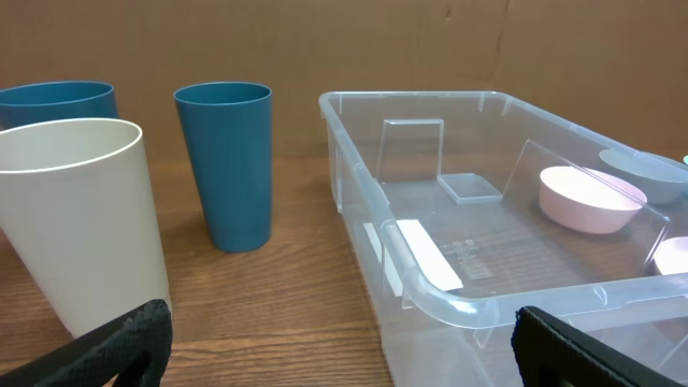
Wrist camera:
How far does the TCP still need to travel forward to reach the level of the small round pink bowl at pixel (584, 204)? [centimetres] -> Roughly 25.8 cm.
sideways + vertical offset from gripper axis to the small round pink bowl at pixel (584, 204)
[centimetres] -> Right: 25.6 cm, down: 10.1 cm.
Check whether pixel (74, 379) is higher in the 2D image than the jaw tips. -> No.
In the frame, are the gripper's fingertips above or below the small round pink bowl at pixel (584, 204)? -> Below.
